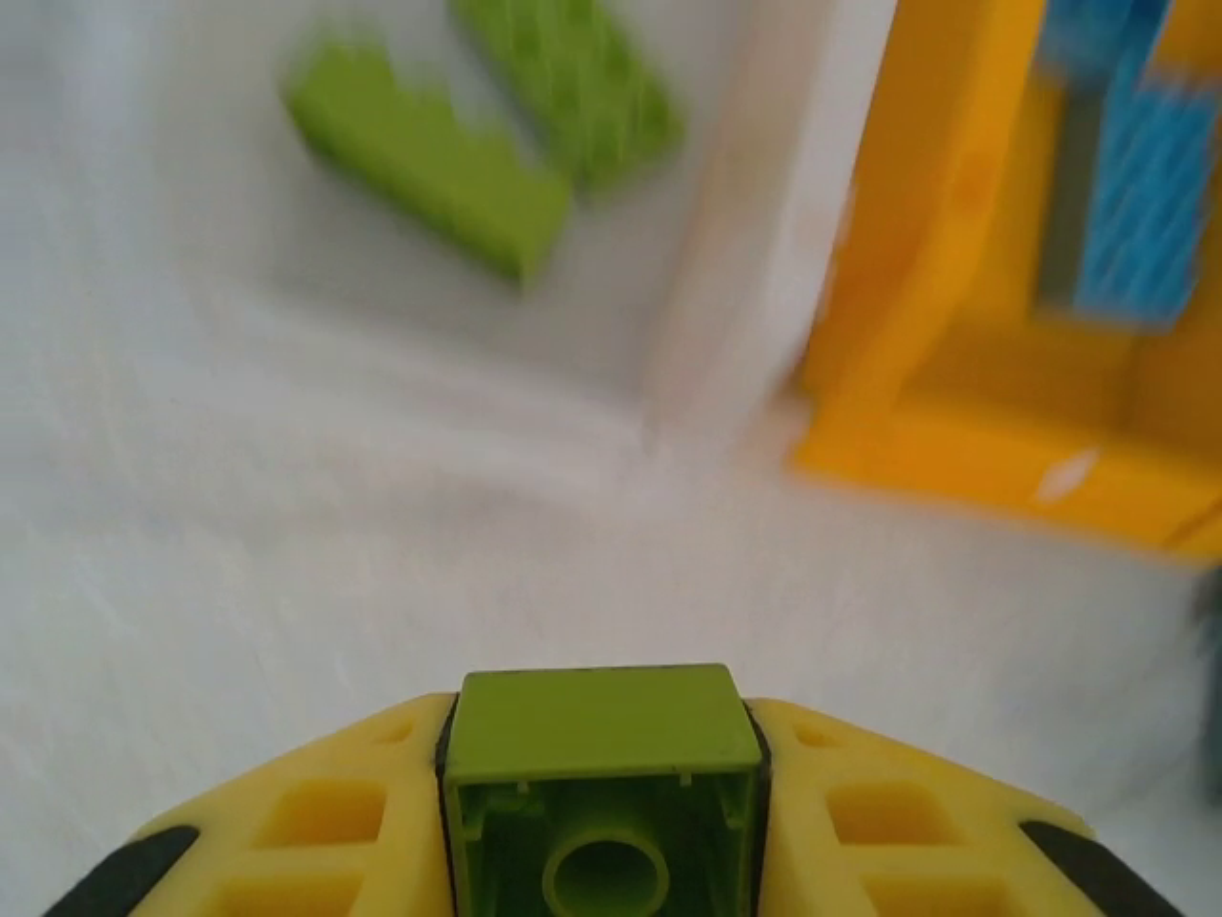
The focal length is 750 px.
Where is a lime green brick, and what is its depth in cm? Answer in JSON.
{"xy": [604, 788], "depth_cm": 7.1}
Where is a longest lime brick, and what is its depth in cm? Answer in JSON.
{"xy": [461, 176], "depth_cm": 16.1}
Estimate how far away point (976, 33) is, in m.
0.133
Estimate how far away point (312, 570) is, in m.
0.191
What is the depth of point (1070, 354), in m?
0.218
